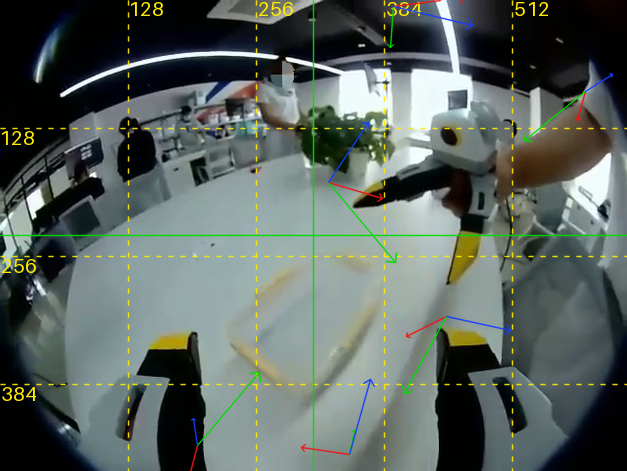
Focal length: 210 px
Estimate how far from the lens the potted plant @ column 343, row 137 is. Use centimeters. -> 64.8 cm.
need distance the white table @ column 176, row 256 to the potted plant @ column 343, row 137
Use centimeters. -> 61.2 cm.
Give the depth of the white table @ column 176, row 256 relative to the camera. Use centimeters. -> 40.0 cm.
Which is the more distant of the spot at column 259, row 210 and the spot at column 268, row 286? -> The spot at column 259, row 210.
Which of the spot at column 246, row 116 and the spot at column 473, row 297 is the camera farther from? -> The spot at column 246, row 116.
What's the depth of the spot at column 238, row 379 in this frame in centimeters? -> 19.1 cm.
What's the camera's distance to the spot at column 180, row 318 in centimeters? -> 26.0 cm.
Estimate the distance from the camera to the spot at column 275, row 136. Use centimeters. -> 145.6 cm.
